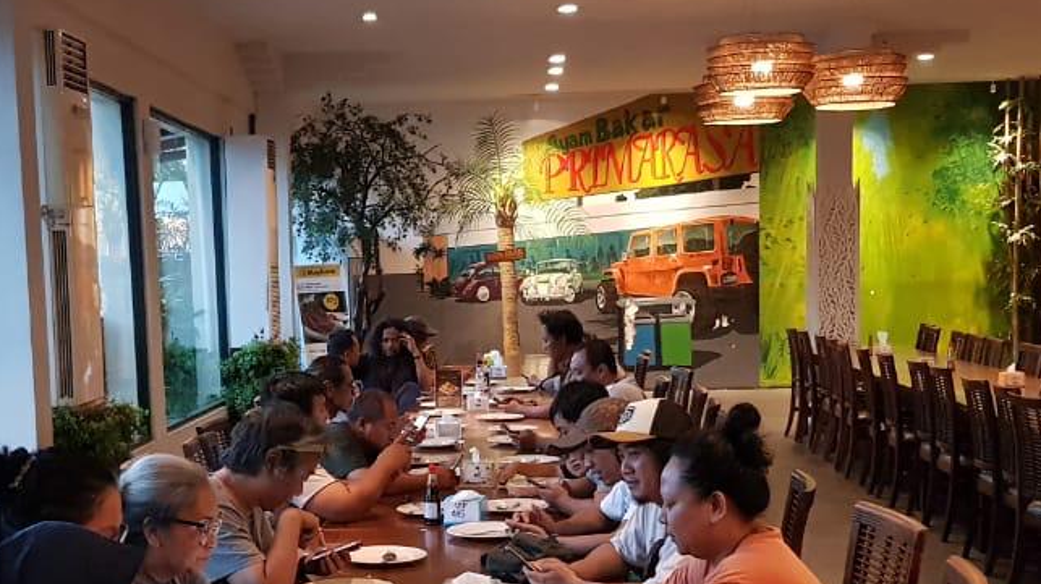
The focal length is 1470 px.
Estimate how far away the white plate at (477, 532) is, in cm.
470.7
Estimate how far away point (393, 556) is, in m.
4.32
